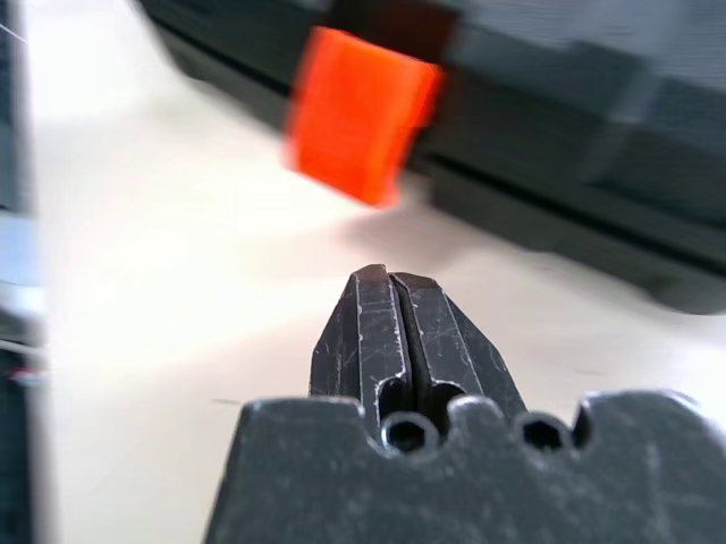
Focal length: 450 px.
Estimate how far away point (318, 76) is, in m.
0.108
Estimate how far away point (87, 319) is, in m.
0.137
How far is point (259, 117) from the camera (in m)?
0.176
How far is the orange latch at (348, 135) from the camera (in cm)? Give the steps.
Real size ~ 3.4 cm
Endpoints: (330, 187), (381, 47)
Size in pixels = sqrt((381 - 330)**2 + (187 - 47)**2) = 149 px
Depth = focal length * real size / size in pixels = 450 * 3.4 / 149 = 10.3 cm
